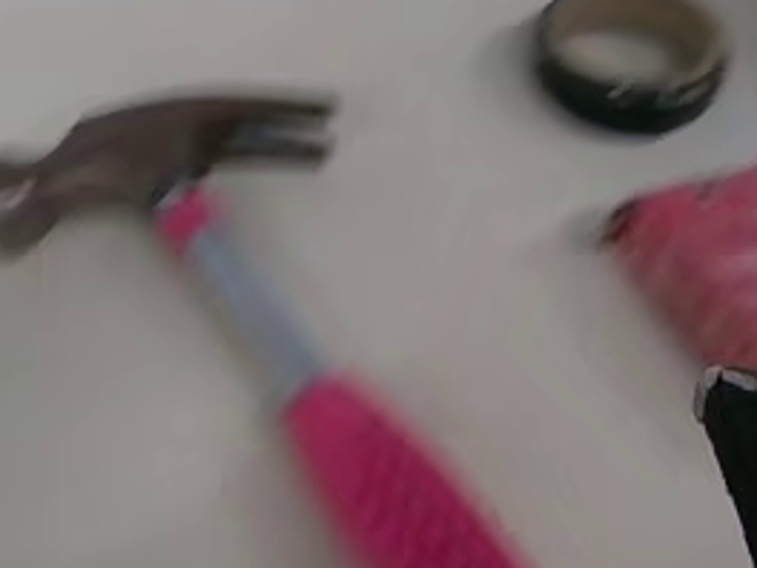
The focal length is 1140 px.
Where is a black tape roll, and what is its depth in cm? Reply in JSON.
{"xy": [652, 12], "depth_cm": 24.5}
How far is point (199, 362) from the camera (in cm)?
19.1
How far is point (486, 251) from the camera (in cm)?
20.9
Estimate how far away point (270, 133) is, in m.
0.222
